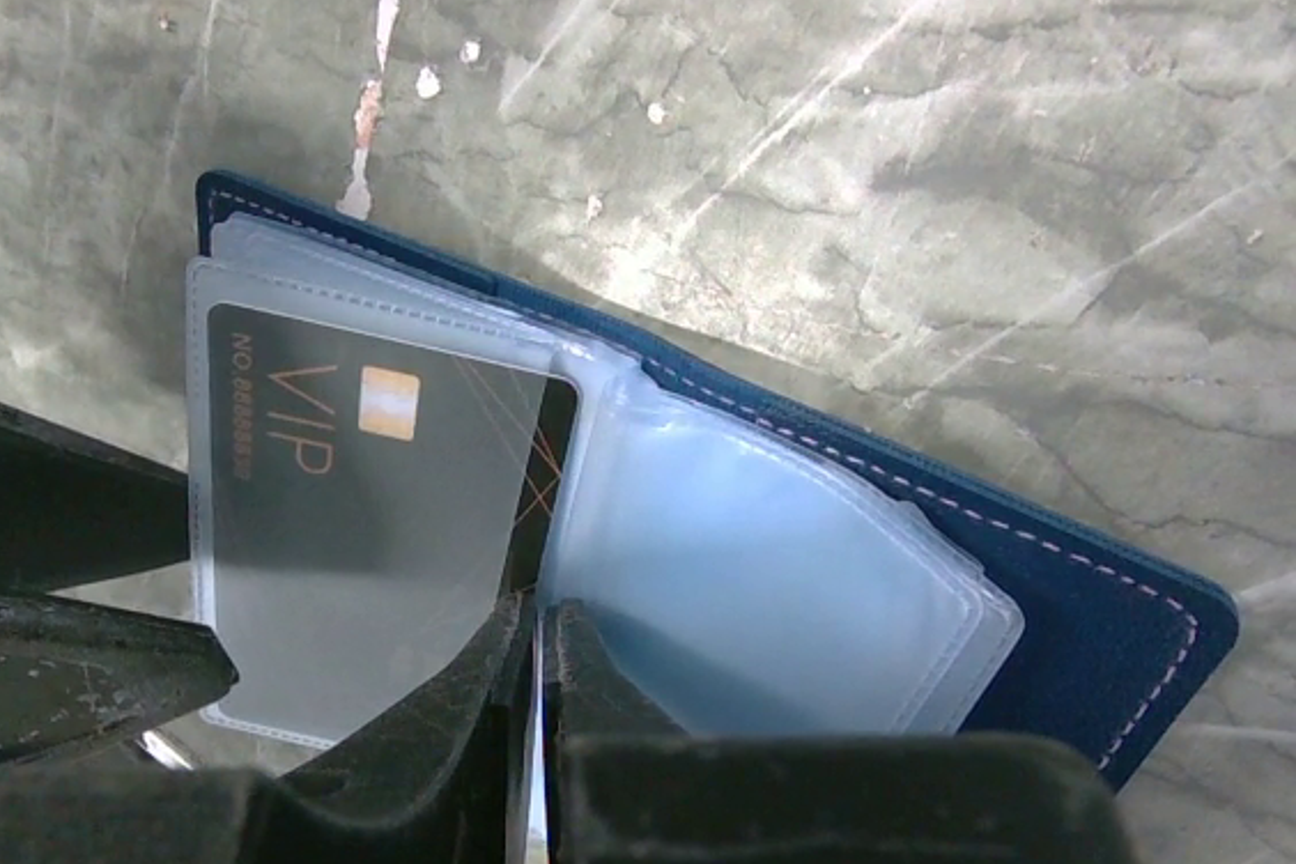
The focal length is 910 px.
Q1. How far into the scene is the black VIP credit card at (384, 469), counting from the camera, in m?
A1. About 0.141 meters.

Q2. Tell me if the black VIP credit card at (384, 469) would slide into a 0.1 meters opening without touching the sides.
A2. Yes.

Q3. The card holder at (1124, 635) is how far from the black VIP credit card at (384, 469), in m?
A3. Around 0.104 meters, point to point.

